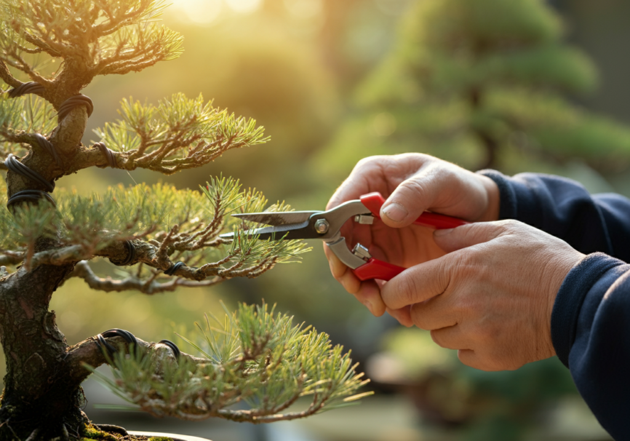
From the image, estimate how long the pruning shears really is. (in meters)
0.192
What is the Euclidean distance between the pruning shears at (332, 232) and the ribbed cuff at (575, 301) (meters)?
0.182
